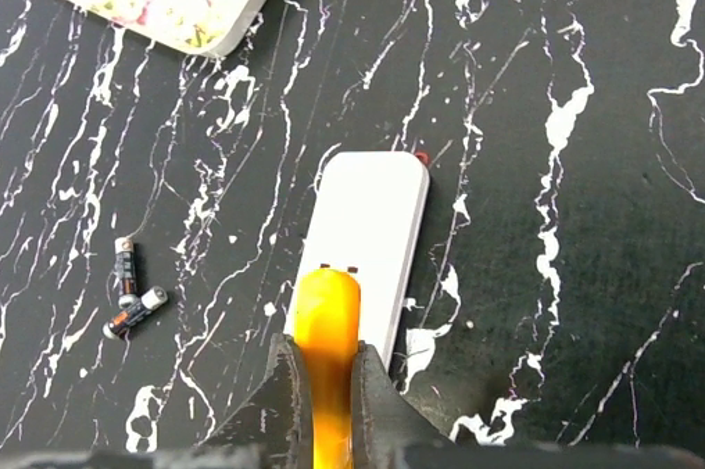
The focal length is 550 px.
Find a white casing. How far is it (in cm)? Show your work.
Location: (374, 192)
Edge pixels: (305, 240), (411, 263)
Size in the image = sqrt((411 - 305)**2 + (263 - 240)**2) = 108 px
True size ~ 4.8 cm
Distance = focal length * true size / size in the image = 550 * 4.8 / 108 = 24.4 cm
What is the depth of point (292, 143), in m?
0.28
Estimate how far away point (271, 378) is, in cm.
11.7
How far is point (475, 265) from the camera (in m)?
0.22
